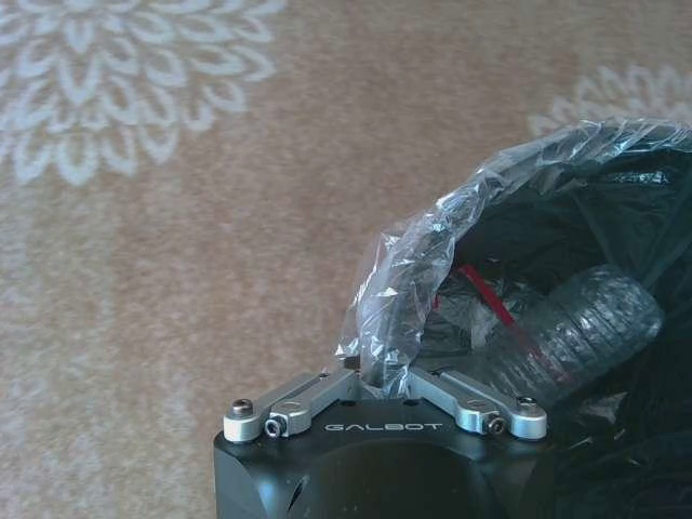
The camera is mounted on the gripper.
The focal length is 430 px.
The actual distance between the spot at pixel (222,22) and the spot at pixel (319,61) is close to 0.120 m.
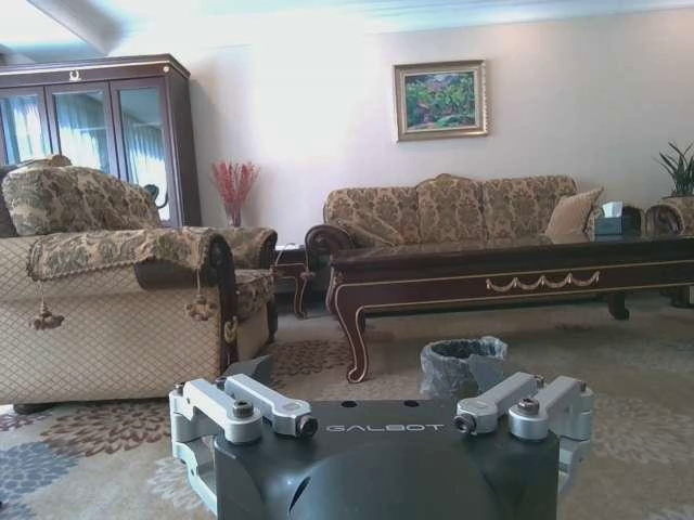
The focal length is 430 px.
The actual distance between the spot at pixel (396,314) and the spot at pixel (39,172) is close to 1.973 m.
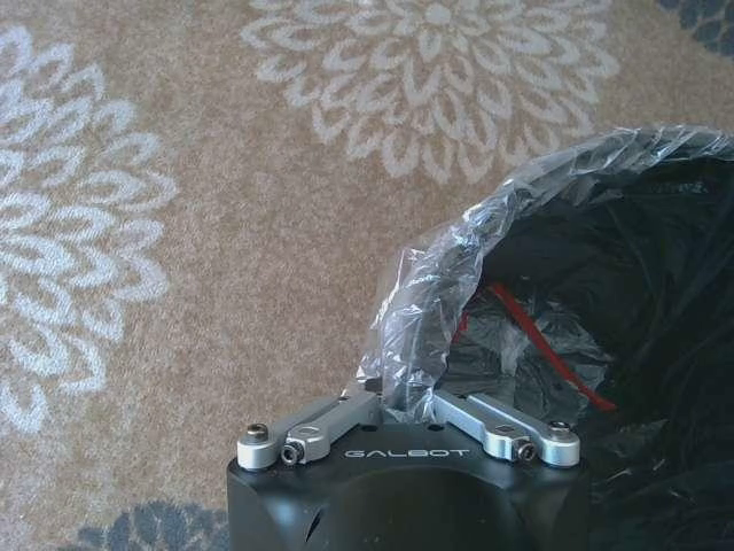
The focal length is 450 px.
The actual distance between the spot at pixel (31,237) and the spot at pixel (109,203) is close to 0.074 m.
